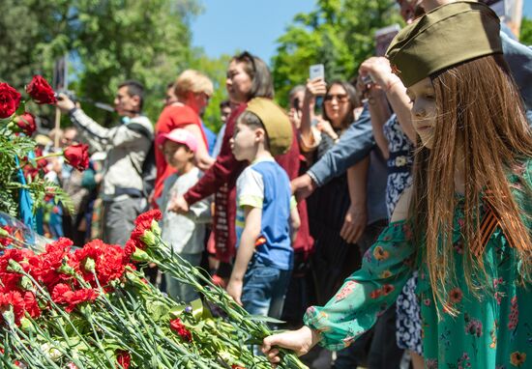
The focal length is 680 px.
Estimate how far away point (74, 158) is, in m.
2.728
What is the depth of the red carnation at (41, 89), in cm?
269.7
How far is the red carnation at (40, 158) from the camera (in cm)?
306.0
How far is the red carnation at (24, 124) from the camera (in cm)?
280.7
